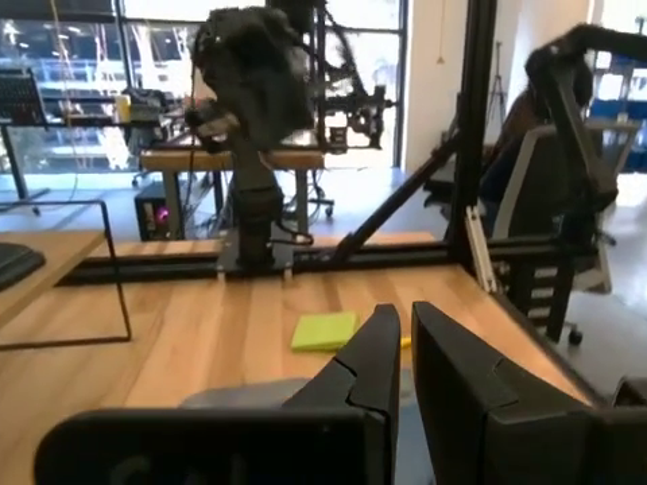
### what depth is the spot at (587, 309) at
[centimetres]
Close to 228.9cm.

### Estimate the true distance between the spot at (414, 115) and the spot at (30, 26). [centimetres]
They're about 338.8cm apart.

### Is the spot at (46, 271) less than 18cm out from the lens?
No

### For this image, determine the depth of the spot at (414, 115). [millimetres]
Roughly 4557mm from the viewpoint.

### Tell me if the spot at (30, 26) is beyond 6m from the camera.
No

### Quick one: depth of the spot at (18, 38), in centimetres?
360.3cm or so.

